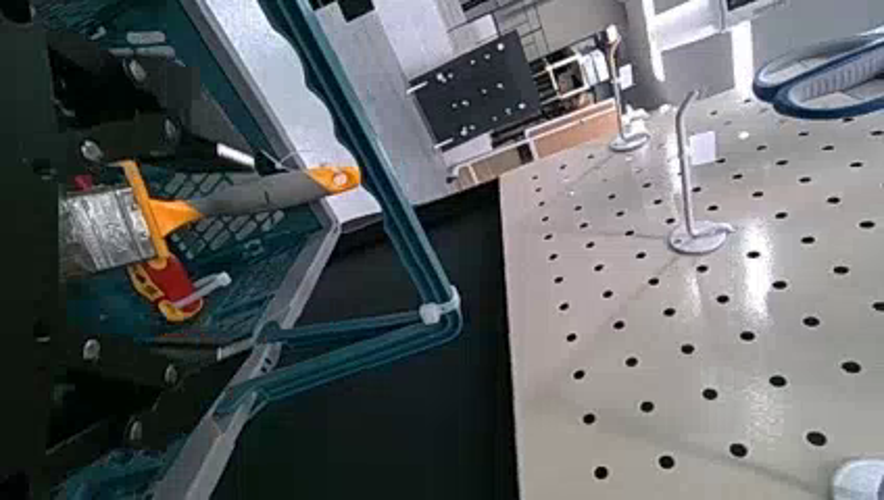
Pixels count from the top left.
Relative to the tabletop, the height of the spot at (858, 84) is 10.5 cm.
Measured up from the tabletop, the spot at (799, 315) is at 2.3 cm.
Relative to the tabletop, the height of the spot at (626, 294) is 2.2 cm.
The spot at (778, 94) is 11.3 cm above the tabletop.
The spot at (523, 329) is 2.1 cm above the tabletop.
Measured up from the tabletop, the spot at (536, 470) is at 1.9 cm.
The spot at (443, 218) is 0.0 cm above the tabletop.
